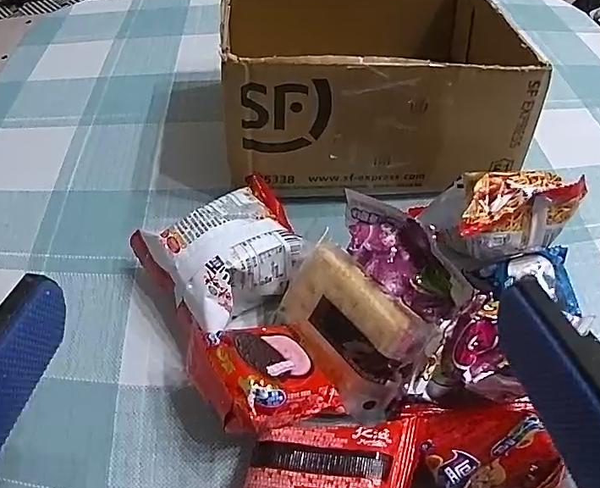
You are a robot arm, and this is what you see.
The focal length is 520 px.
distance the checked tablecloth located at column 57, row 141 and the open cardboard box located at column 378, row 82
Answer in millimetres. It comes to 317 millimetres.
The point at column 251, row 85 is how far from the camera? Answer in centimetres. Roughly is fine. Close to 34 centimetres.
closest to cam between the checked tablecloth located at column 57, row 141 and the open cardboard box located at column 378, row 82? Should be the open cardboard box.
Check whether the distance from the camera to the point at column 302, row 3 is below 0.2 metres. No
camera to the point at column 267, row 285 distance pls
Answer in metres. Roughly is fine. About 0.33 metres.
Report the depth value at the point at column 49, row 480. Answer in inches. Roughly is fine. I'd say 10 inches.
